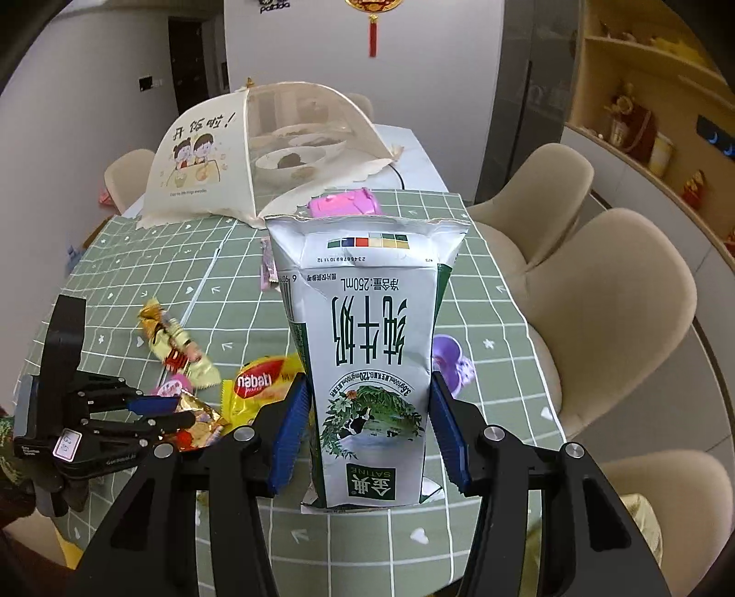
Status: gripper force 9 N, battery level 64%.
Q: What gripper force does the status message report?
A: The reported gripper force is 9 N.
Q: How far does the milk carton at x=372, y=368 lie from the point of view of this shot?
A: 4.3 in
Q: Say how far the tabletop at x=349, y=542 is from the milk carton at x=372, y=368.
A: 7.0 in
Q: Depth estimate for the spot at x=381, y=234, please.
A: 4.3 in
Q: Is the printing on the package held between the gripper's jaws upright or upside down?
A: Upside down
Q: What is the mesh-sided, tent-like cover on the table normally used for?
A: Keeping insects off food
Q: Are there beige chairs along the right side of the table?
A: Yes, there are
